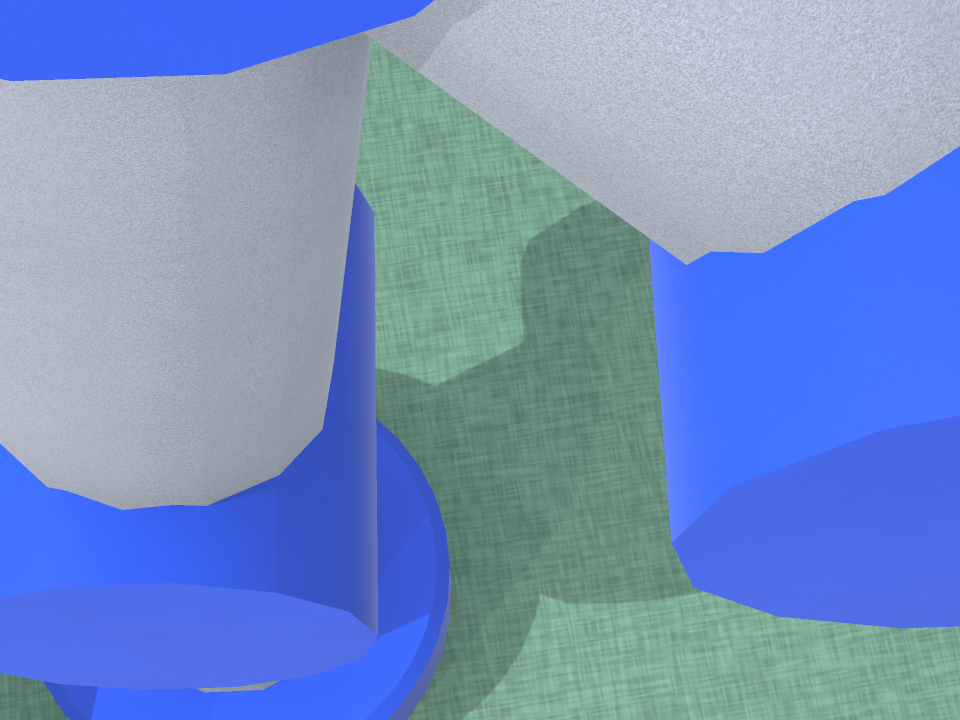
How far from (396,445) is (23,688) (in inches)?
5.63

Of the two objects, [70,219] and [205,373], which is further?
[205,373]

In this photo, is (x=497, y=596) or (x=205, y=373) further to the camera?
(x=497, y=596)

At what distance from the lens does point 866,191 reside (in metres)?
0.20

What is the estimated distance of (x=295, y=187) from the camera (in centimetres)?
26.9

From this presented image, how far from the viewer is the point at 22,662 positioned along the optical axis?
43.0 centimetres

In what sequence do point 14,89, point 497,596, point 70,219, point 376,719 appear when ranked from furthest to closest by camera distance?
point 497,596 → point 376,719 → point 70,219 → point 14,89

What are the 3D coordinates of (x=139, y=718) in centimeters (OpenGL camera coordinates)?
(-10.2, -10.7, -53.9)

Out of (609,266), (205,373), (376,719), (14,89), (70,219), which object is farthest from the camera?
(609,266)

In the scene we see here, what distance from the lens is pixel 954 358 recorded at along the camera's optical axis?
0.19 meters

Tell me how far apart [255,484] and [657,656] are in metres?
0.23

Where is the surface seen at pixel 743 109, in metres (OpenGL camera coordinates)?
(0.028, 0.027, -0.193)

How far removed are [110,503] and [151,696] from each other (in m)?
0.18

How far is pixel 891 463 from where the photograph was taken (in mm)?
203

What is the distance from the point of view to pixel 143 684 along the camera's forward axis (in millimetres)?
456

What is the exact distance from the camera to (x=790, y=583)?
24.9 centimetres

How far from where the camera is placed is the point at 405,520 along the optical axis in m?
0.56

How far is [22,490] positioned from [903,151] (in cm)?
24.0

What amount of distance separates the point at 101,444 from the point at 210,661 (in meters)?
0.11

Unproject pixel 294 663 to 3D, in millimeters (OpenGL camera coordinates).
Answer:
(-45, -74, -439)

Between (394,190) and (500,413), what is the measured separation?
0.306 feet

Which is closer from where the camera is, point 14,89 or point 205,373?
point 14,89

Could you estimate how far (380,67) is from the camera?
26.22 inches
